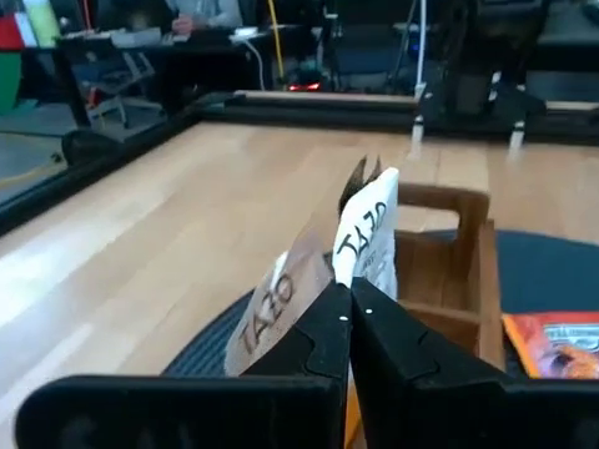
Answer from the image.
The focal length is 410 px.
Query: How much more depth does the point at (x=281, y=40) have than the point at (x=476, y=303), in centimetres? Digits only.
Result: 181
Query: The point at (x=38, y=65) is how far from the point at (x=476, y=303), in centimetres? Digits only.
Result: 439
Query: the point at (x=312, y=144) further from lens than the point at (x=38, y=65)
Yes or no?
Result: no
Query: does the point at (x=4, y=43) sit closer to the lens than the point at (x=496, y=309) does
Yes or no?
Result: no
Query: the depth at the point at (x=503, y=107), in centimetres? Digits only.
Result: 44
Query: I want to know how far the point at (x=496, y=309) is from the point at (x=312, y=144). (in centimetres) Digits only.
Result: 35
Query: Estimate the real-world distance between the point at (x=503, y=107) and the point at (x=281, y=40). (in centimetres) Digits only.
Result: 175
